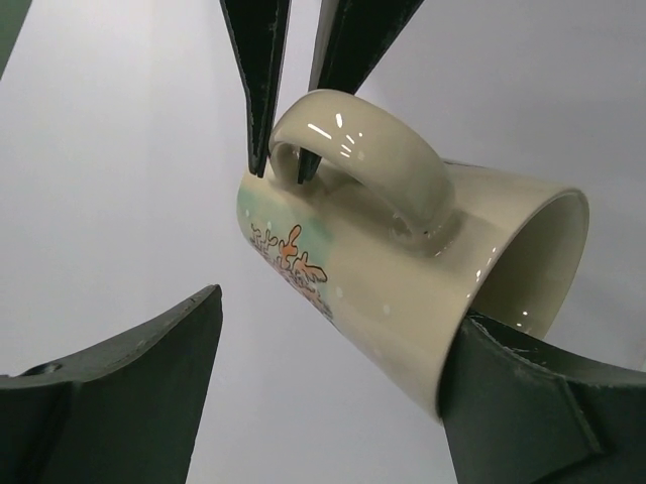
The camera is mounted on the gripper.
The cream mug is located 4 cm from the end effector's fingertips.
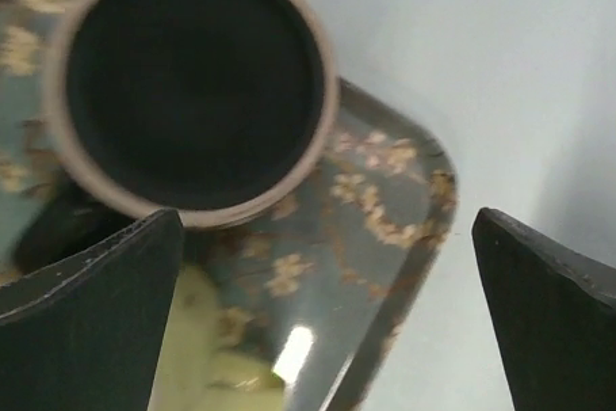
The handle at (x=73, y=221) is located 11 cm from the end effector's fingertips.
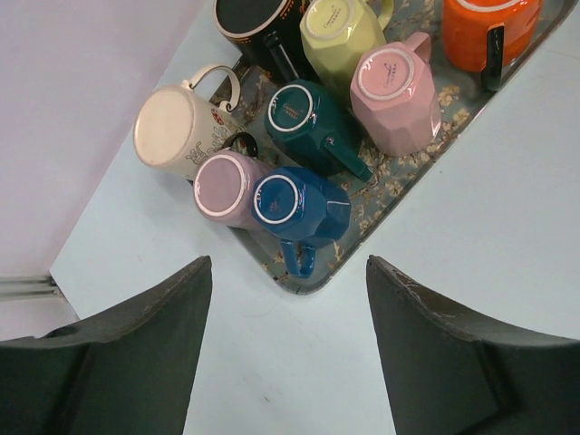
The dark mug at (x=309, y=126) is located 21 cm from the end effector's fingertips.
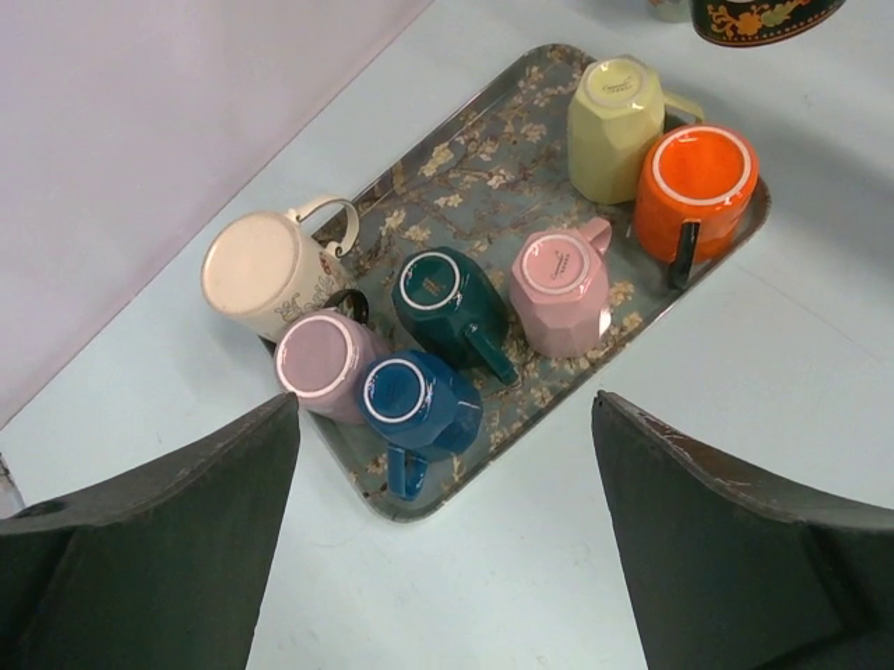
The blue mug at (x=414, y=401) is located 24 cm from the end effector's fingertips.
